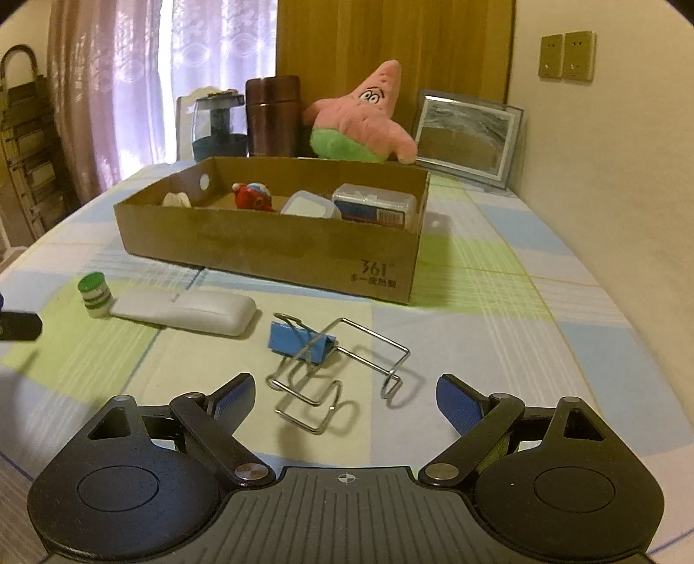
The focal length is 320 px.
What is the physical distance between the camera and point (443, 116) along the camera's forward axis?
0.548 meters

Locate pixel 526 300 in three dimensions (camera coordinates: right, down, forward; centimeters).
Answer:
(17.3, 0.0, 27.8)

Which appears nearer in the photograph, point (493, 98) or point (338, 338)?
point (338, 338)

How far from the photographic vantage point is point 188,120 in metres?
1.160

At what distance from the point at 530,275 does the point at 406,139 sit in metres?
0.350

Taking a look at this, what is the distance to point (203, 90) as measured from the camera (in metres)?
1.066

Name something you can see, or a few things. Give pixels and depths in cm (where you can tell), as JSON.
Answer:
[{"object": "open cardboard box", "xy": [269, 252], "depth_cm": 26.9}, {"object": "white lidded container", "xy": [310, 208]}, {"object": "blue binder clip", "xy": [299, 343], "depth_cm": 20.9}, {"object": "bent wire rack", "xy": [366, 362]}, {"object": "clear plastic packet", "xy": [375, 206]}, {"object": "pink starfish plush", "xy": [360, 122], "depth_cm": 50.4}]

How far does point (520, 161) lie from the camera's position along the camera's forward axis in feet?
1.736

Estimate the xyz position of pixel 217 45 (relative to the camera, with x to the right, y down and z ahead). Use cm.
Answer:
(-60.3, -120.0, 108.6)

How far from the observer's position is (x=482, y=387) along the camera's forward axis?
19.9 cm

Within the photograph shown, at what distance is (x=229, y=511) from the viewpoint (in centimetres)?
4.5

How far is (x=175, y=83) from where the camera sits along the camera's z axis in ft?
3.877

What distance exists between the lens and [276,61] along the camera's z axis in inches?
21.13

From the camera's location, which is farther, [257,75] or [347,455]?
[257,75]

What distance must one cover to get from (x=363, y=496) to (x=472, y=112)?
2.168 feet

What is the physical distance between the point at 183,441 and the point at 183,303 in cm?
17.7

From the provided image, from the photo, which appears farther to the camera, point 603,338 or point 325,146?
point 325,146

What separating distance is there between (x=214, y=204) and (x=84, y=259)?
0.209 metres
